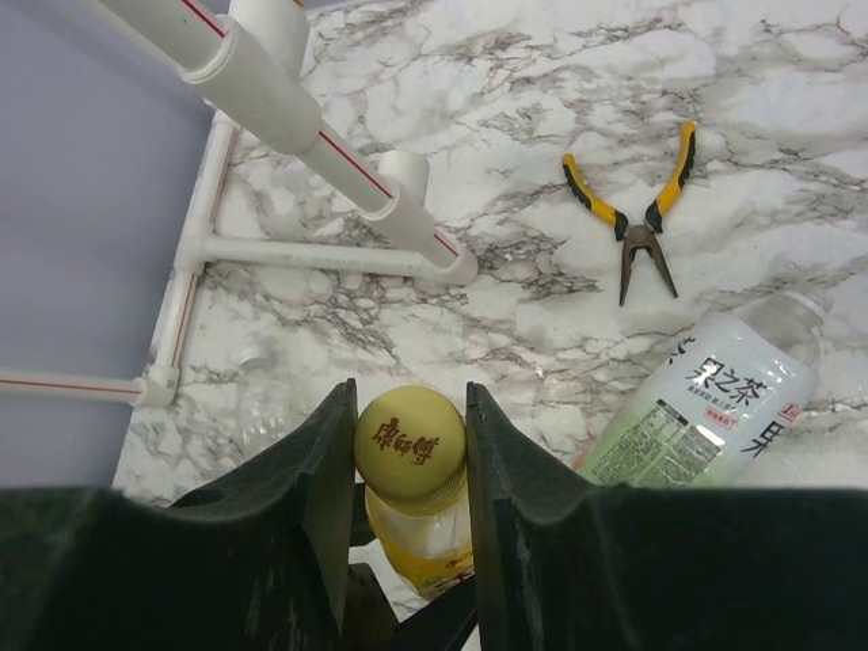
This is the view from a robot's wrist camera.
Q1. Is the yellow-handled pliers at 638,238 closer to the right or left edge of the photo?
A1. right

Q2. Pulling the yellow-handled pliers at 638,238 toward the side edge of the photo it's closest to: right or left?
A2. right

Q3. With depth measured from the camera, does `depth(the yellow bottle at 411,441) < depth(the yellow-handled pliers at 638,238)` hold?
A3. yes

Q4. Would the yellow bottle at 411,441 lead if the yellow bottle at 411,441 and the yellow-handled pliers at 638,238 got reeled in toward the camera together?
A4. yes

